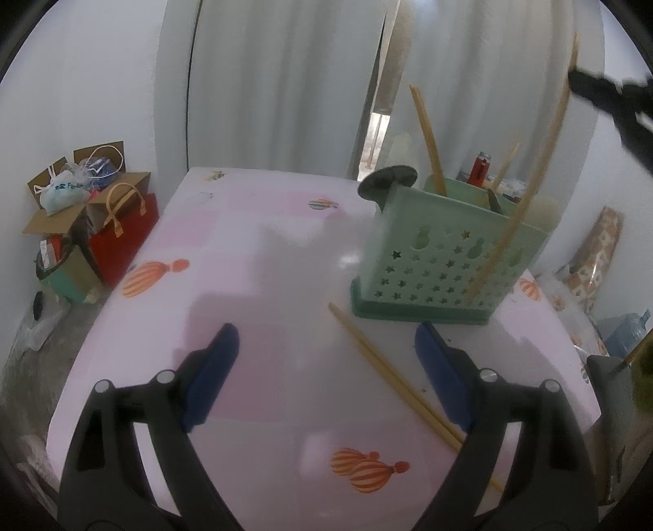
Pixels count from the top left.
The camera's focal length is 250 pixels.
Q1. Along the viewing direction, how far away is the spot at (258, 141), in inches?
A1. I'd say 41.3 inches.

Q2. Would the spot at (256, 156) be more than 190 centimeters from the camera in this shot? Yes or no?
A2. No

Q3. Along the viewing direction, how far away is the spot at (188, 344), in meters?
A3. Somewhere near 0.198 meters.

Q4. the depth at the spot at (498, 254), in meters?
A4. Roughly 0.202 meters from the viewpoint.

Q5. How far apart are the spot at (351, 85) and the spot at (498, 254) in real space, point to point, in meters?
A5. Roughly 1.030 meters in a straight line.

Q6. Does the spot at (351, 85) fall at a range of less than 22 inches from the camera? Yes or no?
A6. No

